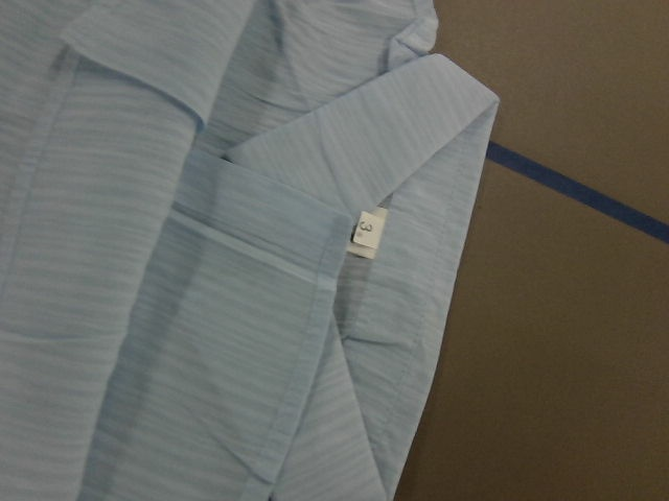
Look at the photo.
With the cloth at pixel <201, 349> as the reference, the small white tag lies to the right in the picture.
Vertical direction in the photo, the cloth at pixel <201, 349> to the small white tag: up.
